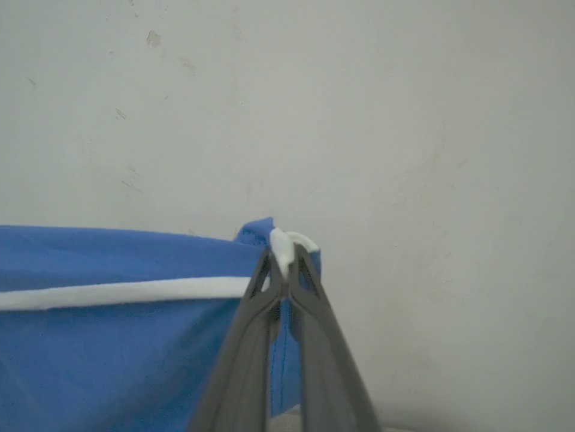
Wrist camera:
The z-distance from the camera to the spot at (29, 267) is 16.1 cm.
The z-distance from the camera to the spot at (442, 17) is 30.7 cm.
The z-distance from the camera to the spot at (21, 115) is 42.6 cm.
The z-distance from the camera to the spot at (384, 390) is 52.3 cm.
The z-distance from the camera to the spot at (168, 67) is 36.8 cm.
The z-distance from the camera to the spot at (565, 147) is 32.8 cm.
The scene depth at the spot at (531, 264) is 38.3 cm.
